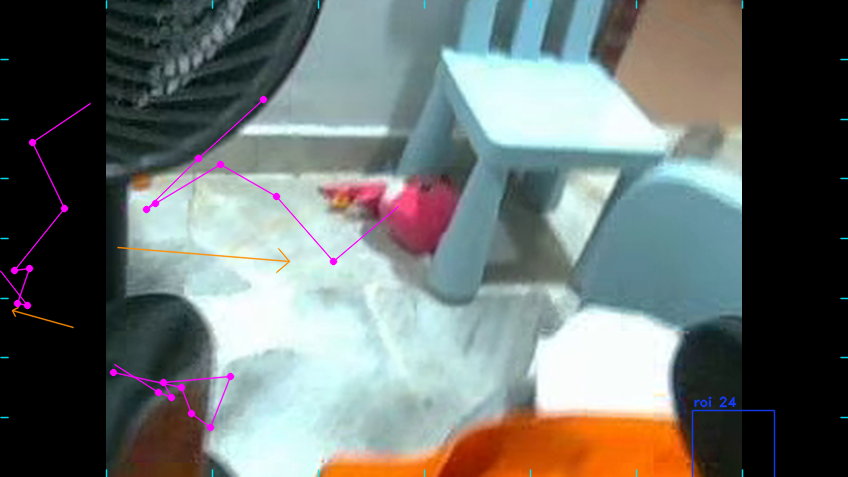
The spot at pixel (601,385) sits 0.37 metres from the camera.
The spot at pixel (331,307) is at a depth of 1.27 metres.
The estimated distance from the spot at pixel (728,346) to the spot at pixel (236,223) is 1.30 metres.
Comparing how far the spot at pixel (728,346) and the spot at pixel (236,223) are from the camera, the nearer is the spot at pixel (728,346).
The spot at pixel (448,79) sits 1.33 metres from the camera.
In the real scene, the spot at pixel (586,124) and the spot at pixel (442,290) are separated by 0.34 metres, point to point.
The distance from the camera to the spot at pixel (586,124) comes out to 1.28 metres.
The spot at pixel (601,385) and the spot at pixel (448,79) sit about 1.01 metres from each other.
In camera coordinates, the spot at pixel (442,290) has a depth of 1.34 metres.
